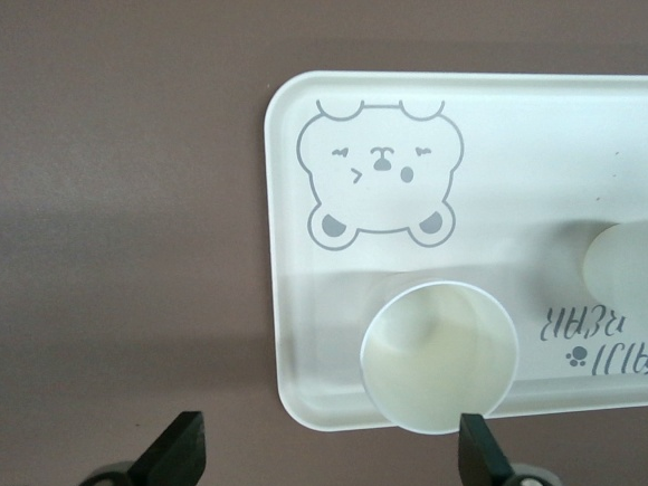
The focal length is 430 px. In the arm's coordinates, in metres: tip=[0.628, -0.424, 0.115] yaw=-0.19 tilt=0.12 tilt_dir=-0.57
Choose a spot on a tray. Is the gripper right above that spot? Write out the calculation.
Tray: pixel (478, 179)
Where the gripper would land: (322, 345)
Offset right in the picture ≈ 0.102 m
Offset up in the picture ≈ 0.104 m
Picture right, in the arm's axes = (cos(yaw), sin(yaw)) = (cos(-0.19), sin(-0.19)) = (0.982, -0.189)
Picture up, in the arm's axes = (-sin(yaw), cos(yaw)) = (0.189, 0.982)
Move = offset right · picture right + offset up · picture up = 0.102 · (0.982, -0.189) + 0.104 · (0.189, 0.982) = (0.120, 0.083) m
Target = tip + move = (0.628, -0.424) + (0.120, 0.083) = (0.748, -0.341) m
Length of the move = √(0.120² + 0.083²) = 0.146 m
Lined up (within 0.02 m)? 0.146 ≥ 0.02, so no
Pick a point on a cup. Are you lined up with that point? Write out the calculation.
Cup: pixel (647, 268)
Where the gripper would land: (322, 345)
Offset right in the picture ≈ 0.174 m
Offset up in the picture ≈ 0.052 m
Picture right, in the arm's axes = (cos(yaw), sin(yaw)) = (cos(-0.19), sin(-0.19)) = (0.982, -0.189)
Picture up, in the arm's axes = (-sin(yaw), cos(yaw)) = (0.189, 0.982)
Move = offset right · picture right + offset up · picture up = 0.174 · (0.982, -0.189) + 0.052 · (0.189, 0.982) = (0.181, 0.018) m
Target = tip + move = (0.628, -0.424) + (0.181, 0.018) = (0.809, -0.406) m
Length of the move = √(0.181² + 0.018²) = 0.182 m
Lined up (within 0.02 m)? 0.182 ≥ 0.02, so no
